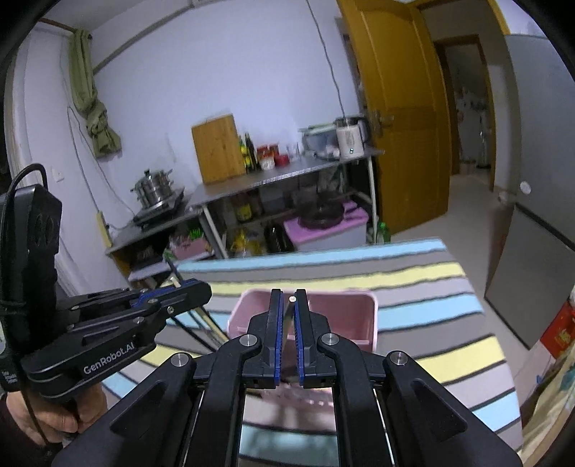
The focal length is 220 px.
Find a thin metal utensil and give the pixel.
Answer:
[288, 319]

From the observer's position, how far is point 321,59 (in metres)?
1.22

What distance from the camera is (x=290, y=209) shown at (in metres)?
1.55

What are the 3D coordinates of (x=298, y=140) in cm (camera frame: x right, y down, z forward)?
(9.1, -73.0, 149.0)

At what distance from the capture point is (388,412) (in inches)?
2.00

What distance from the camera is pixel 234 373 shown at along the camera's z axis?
62mm

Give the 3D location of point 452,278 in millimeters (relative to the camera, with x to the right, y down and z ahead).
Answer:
(320, 72, 333)

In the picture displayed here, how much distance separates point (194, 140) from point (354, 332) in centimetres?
154.6

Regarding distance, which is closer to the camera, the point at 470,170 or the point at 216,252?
the point at 216,252

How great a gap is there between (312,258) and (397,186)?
1.26 m

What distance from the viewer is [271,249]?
1716mm

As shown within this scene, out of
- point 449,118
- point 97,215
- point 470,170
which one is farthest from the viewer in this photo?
point 470,170

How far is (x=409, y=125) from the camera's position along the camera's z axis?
123.2 cm

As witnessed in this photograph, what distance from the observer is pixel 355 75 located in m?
1.31

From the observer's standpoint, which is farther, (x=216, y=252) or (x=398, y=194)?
(x=398, y=194)

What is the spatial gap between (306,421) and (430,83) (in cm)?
199.8

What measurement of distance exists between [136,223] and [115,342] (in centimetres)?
128.5

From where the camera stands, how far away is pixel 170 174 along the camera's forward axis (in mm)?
1412
